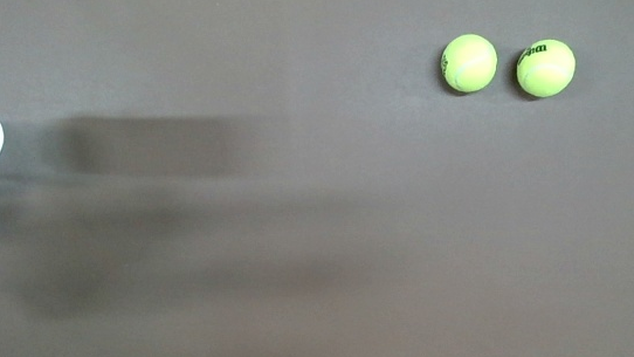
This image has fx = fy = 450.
Question: How wide does the tennis ball at pixel [469, 55] measure? Use centimeters.
Answer: 6.6

